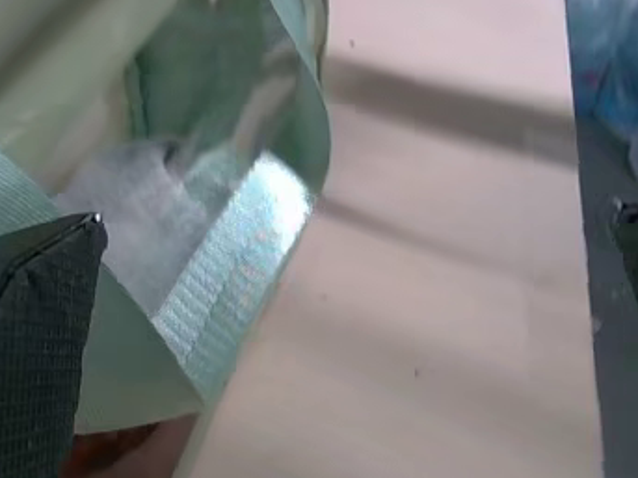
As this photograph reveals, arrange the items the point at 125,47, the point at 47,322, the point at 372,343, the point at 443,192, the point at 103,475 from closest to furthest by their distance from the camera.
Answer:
the point at 47,322 < the point at 125,47 < the point at 103,475 < the point at 372,343 < the point at 443,192

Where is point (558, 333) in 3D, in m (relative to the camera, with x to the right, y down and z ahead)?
(0.095, 0.037, 0.293)

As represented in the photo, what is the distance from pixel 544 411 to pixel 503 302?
5.4cm

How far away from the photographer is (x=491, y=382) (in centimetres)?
27.0

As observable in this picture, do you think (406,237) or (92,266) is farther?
(406,237)

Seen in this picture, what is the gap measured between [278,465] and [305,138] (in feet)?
0.352

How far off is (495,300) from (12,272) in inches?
9.92

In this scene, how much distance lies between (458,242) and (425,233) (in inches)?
0.60

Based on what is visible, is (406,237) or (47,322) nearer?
(47,322)

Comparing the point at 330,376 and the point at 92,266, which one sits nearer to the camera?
the point at 92,266

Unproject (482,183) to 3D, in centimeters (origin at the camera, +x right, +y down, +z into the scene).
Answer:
(8.2, -2.9, 36.9)

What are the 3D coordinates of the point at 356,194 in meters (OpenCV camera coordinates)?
(0.018, -0.022, 0.349)

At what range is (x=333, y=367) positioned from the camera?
26.6 centimetres

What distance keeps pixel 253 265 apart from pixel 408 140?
0.193 meters

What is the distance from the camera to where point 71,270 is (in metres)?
0.090

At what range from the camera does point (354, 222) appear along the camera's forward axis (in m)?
0.333

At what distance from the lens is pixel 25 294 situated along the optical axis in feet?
0.249

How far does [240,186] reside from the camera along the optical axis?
0.233 metres

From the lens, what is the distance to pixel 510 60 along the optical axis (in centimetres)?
48.6

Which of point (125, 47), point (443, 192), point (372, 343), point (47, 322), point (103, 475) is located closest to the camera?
point (47, 322)

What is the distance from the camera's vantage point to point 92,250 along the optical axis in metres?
0.097

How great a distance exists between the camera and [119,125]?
24.8 cm
